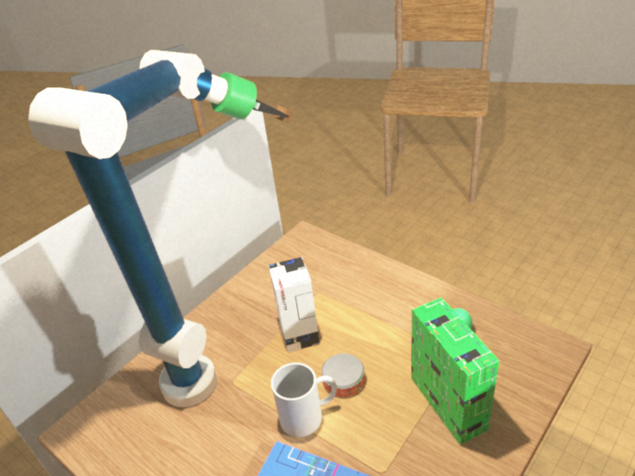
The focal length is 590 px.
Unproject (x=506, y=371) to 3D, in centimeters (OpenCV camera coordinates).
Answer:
(37.1, 26.2, 114.5)

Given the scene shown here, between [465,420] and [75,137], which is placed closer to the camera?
[75,137]

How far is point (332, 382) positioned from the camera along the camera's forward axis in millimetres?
1062

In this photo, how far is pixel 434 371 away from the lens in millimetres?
1025

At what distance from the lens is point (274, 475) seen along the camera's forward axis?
1.01 m

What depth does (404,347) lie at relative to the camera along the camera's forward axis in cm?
121.2

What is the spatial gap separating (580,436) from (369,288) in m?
0.88

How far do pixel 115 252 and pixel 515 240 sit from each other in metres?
1.88

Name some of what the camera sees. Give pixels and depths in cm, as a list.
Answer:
- can [344, 374]: 113.2 cm
- mug [302, 409]: 102.5 cm
- box [453, 370]: 95.1 cm

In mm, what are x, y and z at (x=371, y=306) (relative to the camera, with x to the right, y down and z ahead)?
(120, 153, 1315)

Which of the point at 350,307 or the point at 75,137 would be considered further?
the point at 350,307

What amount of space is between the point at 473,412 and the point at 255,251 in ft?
2.68

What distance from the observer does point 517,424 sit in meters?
1.06

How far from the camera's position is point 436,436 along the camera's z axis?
1053 mm

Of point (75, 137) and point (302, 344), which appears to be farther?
point (302, 344)

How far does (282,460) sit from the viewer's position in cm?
102.7

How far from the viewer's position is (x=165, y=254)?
1365 millimetres

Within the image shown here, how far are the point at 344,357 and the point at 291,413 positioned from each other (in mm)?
181
